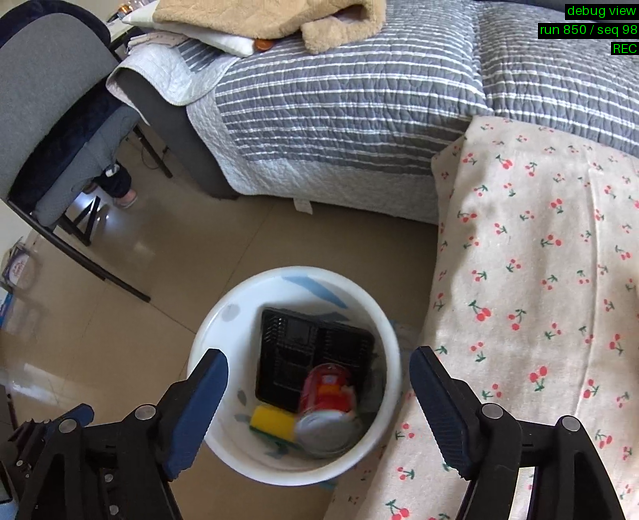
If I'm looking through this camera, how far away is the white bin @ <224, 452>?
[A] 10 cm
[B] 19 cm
B
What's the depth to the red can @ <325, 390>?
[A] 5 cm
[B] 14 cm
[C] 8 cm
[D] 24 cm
D
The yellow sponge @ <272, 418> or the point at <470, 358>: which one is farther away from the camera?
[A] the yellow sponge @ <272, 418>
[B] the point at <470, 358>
A
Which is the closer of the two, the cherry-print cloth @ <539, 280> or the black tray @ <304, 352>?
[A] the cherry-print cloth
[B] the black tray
A
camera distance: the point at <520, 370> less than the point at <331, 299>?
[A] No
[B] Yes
B
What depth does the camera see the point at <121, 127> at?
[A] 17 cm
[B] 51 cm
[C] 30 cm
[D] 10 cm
B
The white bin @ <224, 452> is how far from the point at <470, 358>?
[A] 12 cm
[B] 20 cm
B
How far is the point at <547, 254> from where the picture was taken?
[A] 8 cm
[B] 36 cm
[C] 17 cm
C
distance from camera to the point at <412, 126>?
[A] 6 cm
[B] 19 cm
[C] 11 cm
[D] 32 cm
D
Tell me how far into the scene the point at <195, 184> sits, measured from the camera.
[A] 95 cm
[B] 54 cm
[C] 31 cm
A
